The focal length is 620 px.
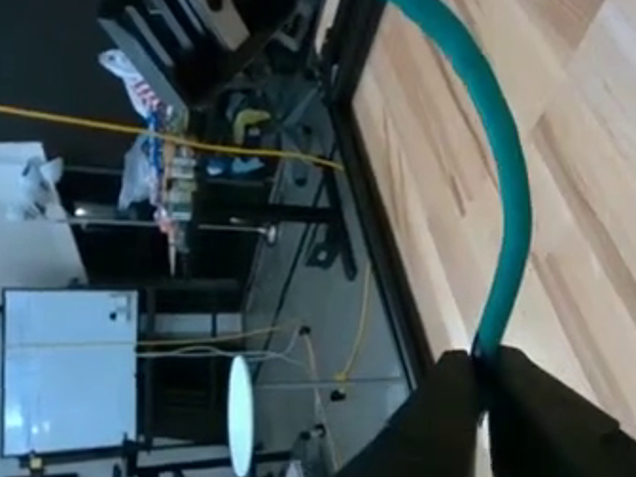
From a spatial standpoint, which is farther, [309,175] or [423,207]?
[309,175]

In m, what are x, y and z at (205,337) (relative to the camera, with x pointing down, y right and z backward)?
(0.835, -0.919, -5.256)

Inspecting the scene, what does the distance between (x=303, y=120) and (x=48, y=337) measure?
2.418 m

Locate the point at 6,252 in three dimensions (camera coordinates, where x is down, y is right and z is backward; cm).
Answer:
(10.6, -203.0, -438.6)

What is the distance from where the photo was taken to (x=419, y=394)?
0.085m

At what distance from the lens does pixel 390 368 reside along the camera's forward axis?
2.496 metres

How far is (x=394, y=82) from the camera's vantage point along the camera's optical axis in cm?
56.6

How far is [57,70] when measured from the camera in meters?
3.577

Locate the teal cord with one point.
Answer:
(487,105)

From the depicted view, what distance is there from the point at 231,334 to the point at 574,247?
517.4cm

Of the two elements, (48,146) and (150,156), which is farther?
(48,146)

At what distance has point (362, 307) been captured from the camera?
2854 millimetres

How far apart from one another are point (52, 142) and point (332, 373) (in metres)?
2.197

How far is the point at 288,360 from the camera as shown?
404.9 centimetres

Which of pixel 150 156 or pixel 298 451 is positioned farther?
pixel 298 451

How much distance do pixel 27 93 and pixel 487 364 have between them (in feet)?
12.991

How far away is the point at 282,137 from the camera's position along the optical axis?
12.696 feet

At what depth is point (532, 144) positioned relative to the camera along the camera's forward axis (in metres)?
0.356
